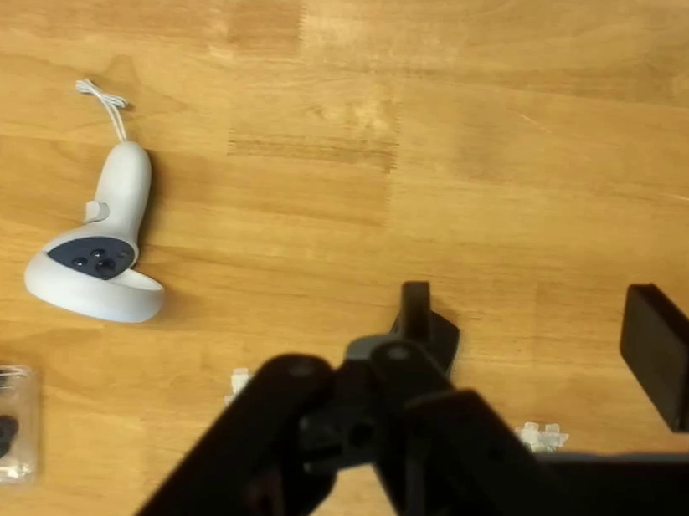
[INFO] distance between the point at 355,183 and the mouse near 446,340 (millimetres): 152
[INFO] which farther the point at 665,466 or the mouse near 446,340: mouse near 446,340
[INFO] viewer distance to the point at 65,226 (millimetres): 536
[INFO] distance between the point at 655,90 and the point at 665,466 (millimetres): 460
[INFO] the point at 355,183 camera distance (millimetres): 508
[INFO] straight-line distance the point at 442,324 to the point at 333,511 (millimetres): 203
[INFO] the point at 655,90/the point at 333,511 closer to camera: point at 655,90
[INFO] the point at 442,324 distance from lens (millimetres): 511
